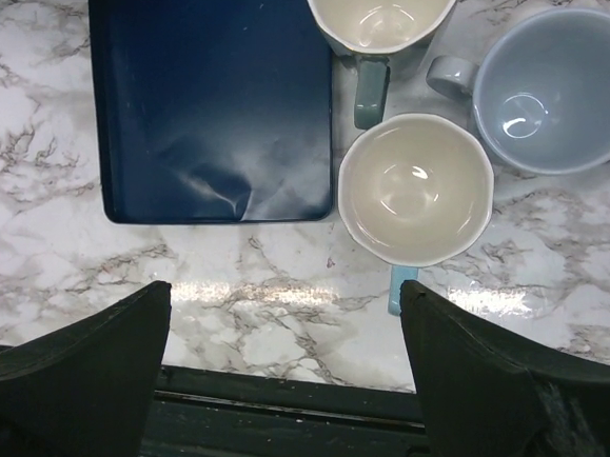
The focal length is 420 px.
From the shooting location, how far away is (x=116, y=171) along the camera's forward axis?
38.1 cm

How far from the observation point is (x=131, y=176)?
1.245ft

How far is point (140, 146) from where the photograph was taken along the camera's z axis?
0.38 meters

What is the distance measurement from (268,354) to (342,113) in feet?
0.72

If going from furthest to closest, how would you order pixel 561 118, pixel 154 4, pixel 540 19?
pixel 154 4 > pixel 561 118 > pixel 540 19

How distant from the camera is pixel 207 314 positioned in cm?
38.1

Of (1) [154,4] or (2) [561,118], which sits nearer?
(2) [561,118]

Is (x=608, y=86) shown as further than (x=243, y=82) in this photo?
No

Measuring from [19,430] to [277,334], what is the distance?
1.005 feet

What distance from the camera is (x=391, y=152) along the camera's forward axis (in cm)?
23.4

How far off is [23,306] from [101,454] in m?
0.41

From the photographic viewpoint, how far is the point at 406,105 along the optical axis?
32.5 cm

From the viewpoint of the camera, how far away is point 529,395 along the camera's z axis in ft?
0.21

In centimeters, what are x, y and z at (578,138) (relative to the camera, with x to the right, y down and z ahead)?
(16.1, -5.3, 24.3)

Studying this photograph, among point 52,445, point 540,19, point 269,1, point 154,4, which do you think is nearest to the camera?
point 52,445

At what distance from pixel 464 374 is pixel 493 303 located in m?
0.26

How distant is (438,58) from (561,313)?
0.709 feet

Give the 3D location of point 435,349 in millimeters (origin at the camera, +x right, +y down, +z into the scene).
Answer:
(35, 32, 109)

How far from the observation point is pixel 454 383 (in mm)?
96

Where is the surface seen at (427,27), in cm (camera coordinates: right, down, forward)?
(6.3, -10.4, 21.5)

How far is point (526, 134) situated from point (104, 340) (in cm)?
30.4

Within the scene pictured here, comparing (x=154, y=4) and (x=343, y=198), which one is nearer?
(x=343, y=198)

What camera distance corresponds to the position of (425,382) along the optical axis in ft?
0.39
